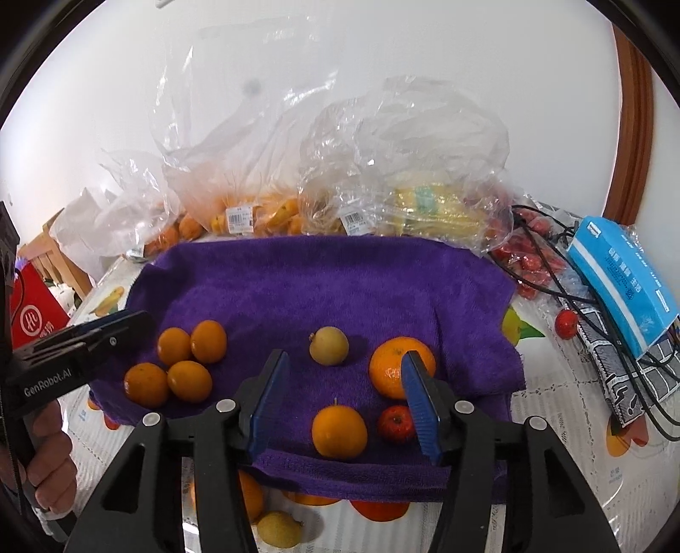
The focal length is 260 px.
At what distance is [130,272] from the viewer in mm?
322

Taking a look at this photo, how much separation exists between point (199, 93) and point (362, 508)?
22.33 inches

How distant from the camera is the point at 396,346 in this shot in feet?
0.521

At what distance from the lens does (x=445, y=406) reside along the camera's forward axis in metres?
0.076

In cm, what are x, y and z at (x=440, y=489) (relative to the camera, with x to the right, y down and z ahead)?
(5.0, 10.6, 10.2)

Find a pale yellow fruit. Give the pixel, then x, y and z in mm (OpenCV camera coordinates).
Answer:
(328,346), at (-11, 38, 175)

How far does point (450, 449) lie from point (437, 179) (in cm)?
20.2

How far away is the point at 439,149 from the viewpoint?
0.170 meters

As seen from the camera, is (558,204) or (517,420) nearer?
(517,420)

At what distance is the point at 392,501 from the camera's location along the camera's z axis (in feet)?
0.368

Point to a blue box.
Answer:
[621, 277]

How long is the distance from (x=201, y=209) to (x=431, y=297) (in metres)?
0.303

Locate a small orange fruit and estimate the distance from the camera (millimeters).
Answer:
(339, 432), 127 millimeters

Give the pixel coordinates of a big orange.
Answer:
(398, 370)

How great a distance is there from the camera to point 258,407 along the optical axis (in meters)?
0.075

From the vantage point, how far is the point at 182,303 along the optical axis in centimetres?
25.1

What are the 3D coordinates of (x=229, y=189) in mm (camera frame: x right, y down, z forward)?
(-144, -125, 287)

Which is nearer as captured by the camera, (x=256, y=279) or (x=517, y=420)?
(x=517, y=420)

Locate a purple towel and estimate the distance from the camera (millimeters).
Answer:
(332, 281), 255 millimeters

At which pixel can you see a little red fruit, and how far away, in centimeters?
(396, 422), 13.4 centimeters

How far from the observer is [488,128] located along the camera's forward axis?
4.65 inches

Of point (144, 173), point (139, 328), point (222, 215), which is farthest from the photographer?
point (222, 215)

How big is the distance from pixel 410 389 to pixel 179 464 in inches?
3.62
